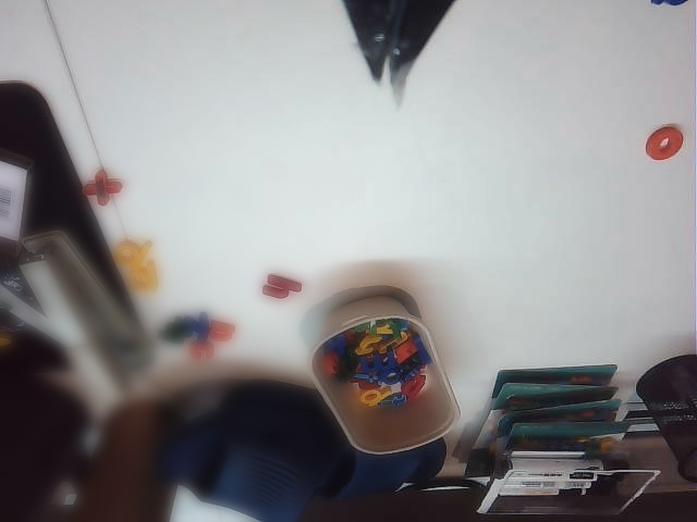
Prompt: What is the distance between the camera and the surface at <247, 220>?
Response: around 40.0 centimeters

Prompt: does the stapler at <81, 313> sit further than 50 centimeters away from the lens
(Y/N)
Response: N

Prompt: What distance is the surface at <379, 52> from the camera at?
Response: around 8.6 centimeters

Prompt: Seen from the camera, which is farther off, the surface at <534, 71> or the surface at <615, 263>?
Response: the surface at <615, 263>

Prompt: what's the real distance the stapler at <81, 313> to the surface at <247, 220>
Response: around 15.6 centimeters

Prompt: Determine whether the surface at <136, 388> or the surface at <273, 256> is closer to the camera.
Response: the surface at <273, 256>

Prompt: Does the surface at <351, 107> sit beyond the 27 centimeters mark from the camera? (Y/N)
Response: Y

